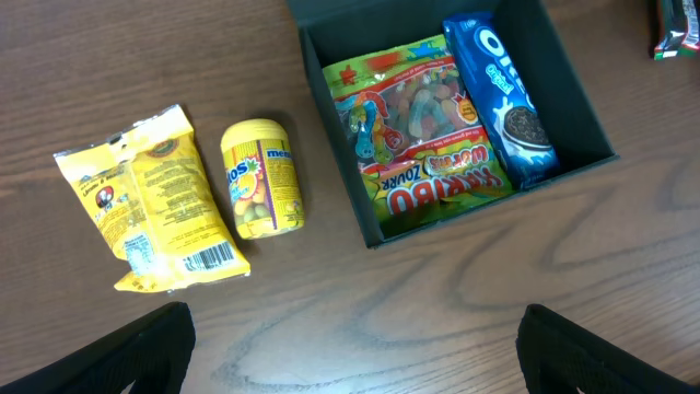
Q: Dragging the yellow snack packet seen at (135, 175) to the left in the image: toward the centre or away from the centre? Return JSON.
A: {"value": "away from the centre"}
Q: Suppose the planner flips the frame vertically. Which side, right or left, holds the yellow snack packet seen at (135, 175)? Return JSON.
A: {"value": "left"}
